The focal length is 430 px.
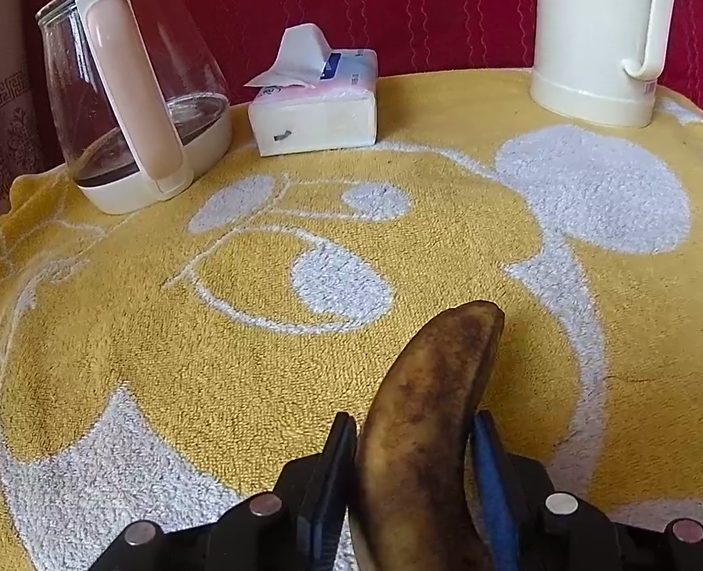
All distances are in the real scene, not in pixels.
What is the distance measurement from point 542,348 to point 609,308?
0.137 ft

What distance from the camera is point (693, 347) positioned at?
139mm

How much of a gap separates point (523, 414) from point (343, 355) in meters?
0.074

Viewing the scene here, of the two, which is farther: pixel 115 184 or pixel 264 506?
pixel 115 184

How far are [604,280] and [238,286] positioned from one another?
0.581 ft

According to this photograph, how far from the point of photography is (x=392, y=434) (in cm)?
9.9

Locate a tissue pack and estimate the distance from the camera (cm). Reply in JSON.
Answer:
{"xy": [314, 100], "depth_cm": 28.3}

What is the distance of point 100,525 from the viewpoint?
0.413 ft

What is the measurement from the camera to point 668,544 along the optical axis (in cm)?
5.0

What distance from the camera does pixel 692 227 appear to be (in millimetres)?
192

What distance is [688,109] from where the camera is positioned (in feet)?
1.065

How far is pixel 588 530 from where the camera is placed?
0.196ft

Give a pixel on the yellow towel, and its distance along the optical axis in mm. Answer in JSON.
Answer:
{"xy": [139, 356], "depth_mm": 186}

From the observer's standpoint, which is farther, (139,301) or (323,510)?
(139,301)

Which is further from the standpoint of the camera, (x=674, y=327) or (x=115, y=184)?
(x=115, y=184)

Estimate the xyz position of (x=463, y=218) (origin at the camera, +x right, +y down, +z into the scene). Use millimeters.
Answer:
(58, -36, 218)

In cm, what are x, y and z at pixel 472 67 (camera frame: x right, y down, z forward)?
(19.9, -38.6, 65.8)

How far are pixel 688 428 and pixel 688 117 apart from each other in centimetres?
36.8

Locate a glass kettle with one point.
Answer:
(132, 86)

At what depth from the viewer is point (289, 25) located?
622 mm
